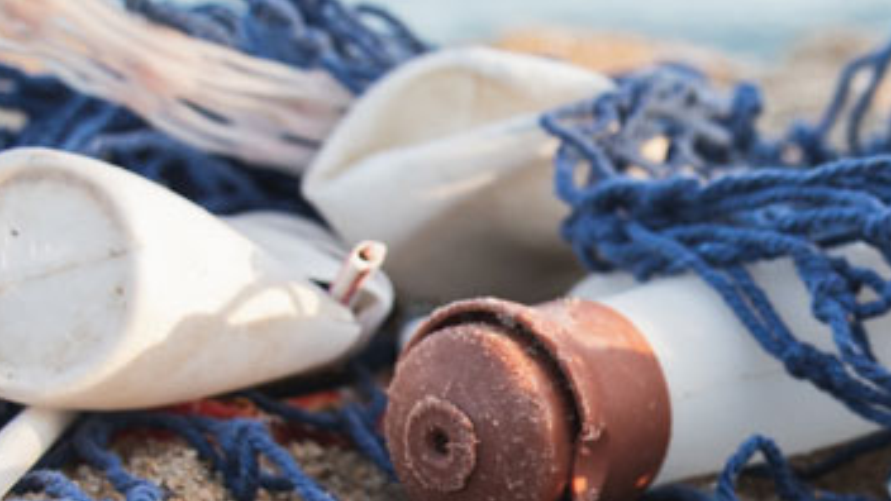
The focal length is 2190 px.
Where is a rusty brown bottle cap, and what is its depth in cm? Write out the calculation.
Pixel: (525, 421)
Edges: (391, 454), (664, 383)
Size in the image = sqrt((664 - 391)^2 + (454 - 383)^2) = 282 px
True size ≈ 4.1 cm
Depth = focal length * true size / size in the image = 2190 * 4.1 / 282 = 31.8 cm
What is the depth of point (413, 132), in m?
0.391
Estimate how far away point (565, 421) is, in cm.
31.6
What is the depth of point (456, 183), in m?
0.380
